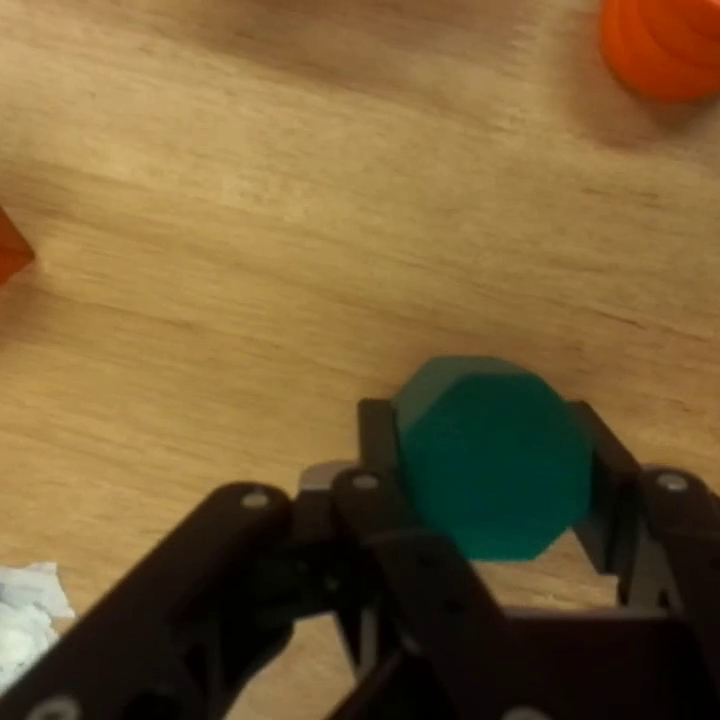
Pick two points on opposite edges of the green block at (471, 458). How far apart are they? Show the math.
Physical size ~ 3.6 cm
Edge pixels: (401, 458), (590, 458)
Size in the image = 590 - 401 = 189 px
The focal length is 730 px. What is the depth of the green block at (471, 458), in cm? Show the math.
Distance = focal length * physical size / size in the image = 730 * 3.6 / 189 = 13.9 cm
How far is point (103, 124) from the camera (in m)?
0.18
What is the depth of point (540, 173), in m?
0.18
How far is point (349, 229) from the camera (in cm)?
18.1
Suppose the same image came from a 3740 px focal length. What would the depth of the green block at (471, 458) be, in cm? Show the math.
Distance = focal length * physical size / size in the image = 3740 * 3.6 / 189 = 71.2 cm
